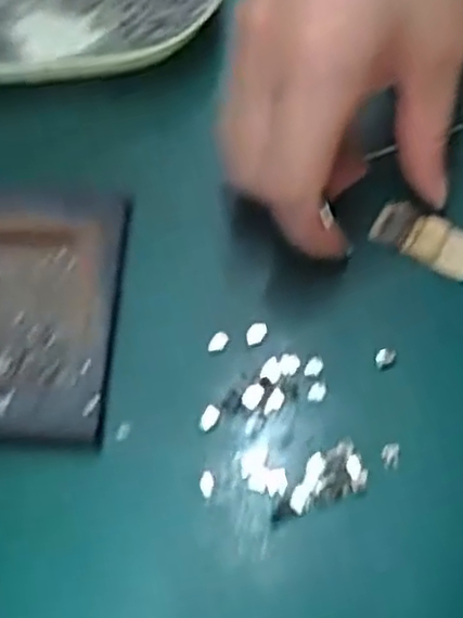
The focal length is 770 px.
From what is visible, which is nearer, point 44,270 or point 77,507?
point 77,507

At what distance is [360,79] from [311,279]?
7.5cm

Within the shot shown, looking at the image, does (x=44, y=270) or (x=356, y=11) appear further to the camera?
(x=44, y=270)

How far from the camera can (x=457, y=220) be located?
0.299 metres

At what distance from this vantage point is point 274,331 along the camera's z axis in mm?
278

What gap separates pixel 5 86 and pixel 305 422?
7.54 inches

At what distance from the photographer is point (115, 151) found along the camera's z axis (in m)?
0.321

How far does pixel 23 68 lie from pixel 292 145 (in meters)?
0.139

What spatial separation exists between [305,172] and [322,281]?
49 millimetres

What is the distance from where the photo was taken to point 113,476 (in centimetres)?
25.8

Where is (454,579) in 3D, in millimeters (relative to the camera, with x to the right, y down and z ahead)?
(77, 93, 257)

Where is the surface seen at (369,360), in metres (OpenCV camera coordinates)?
(0.048, 0.018, 0.270)

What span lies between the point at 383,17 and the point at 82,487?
17.7cm

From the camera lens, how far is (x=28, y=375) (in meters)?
0.271

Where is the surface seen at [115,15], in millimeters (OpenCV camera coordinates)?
(-50, -126, 357)

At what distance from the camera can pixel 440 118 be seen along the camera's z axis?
276mm

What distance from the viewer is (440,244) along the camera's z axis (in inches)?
11.53

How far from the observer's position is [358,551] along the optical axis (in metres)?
0.262

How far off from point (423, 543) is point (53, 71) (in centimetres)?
24.0

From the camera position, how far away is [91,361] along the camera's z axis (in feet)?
0.864
